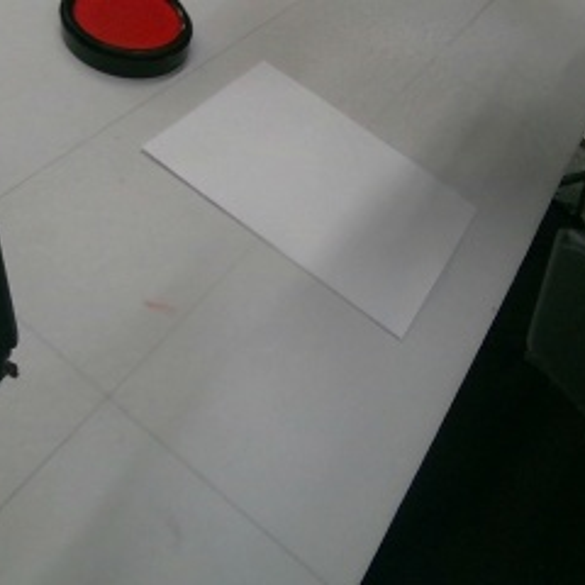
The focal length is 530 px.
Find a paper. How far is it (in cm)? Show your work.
Position in the image: (274, 154)
Edges: (204, 102), (438, 274)
Size in pixels = sqrt((438 - 204)^2 + (274 - 102)^2) = 290 px
True size ≈ 14.6 cm
Depth = focal length * true size / size in pixels = 530 * 14.6 / 290 = 26.7 cm
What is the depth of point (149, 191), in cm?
23.8
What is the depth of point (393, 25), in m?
0.354
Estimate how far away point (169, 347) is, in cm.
20.3
